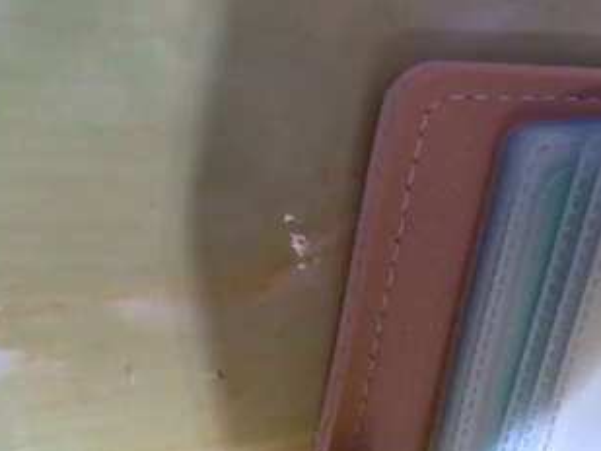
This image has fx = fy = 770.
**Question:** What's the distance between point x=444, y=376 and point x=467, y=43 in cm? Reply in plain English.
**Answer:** Straight-line distance, point x=444, y=376 to point x=467, y=43: 3.9cm.

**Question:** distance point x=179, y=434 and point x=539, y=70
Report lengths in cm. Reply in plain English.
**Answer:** The distance from point x=179, y=434 to point x=539, y=70 is 5.4cm.

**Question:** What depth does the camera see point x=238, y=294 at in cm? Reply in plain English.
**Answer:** In this image, the depth of point x=238, y=294 is roughly 7.7cm.

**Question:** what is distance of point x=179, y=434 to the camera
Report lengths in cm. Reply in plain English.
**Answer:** Point x=179, y=434 has a depth from the camera of 8.1cm.

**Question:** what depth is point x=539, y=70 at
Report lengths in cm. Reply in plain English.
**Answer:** The distance between the camera and point x=539, y=70 comes out to 7.9cm.

